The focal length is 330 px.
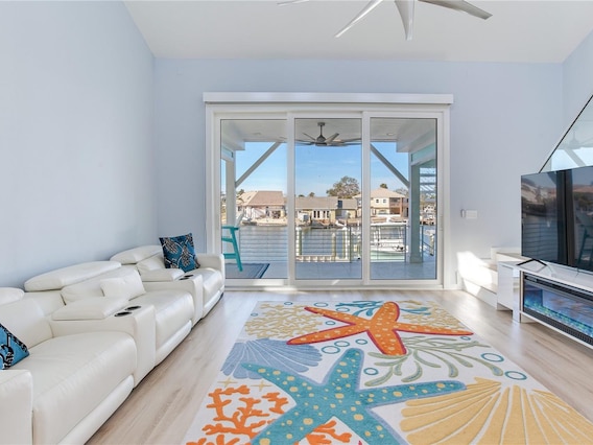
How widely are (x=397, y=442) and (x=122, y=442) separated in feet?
4.43

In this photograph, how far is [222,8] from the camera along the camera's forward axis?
13.3 ft

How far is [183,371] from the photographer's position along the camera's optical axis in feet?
7.80

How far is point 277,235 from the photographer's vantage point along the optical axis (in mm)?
4910

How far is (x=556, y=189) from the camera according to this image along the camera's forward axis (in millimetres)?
3068

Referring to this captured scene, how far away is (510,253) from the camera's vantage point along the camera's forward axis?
14.9 ft

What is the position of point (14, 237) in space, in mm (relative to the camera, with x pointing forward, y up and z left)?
(2406, -110, 2039)

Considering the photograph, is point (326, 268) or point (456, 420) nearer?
point (456, 420)

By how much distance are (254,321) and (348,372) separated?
1389 mm

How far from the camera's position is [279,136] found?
191 inches

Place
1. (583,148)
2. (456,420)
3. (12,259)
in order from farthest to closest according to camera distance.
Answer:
(583,148), (12,259), (456,420)

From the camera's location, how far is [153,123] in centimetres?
477

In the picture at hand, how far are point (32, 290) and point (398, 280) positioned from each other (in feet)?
13.7

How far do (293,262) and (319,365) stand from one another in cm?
248

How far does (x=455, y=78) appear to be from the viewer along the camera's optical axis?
4.69 m

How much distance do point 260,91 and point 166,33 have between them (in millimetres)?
1393

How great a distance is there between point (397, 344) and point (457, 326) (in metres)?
0.85

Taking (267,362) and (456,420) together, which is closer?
(456,420)

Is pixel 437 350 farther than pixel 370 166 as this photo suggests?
No

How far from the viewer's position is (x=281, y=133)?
4.84m

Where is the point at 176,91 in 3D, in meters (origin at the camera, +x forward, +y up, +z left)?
(4.77, 1.89, 1.72)

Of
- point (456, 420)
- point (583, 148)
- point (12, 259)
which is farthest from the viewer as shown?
point (583, 148)

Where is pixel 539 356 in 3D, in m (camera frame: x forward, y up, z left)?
(2.54, -1.05, -1.89)
